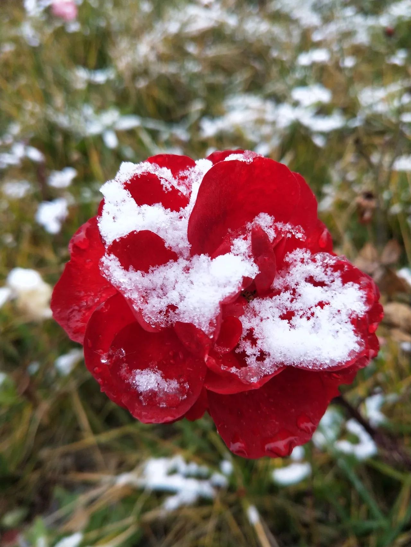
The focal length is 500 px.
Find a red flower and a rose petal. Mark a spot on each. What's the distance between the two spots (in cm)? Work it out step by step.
Red flower: pixel (216, 298), depth ≈ 10.7 cm
Rose petal: pixel (273, 413), depth ≈ 11.5 cm
Offset across the image ≈ 3.0 cm
Depth offset = 11.5 - 10.7 = 0.8 cm
Straight-line distance = √(offset across the image² + depth offset²) = √(3.0² + 0.8²) = 3.1 cm
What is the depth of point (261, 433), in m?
0.114
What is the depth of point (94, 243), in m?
0.124
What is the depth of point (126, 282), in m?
0.108
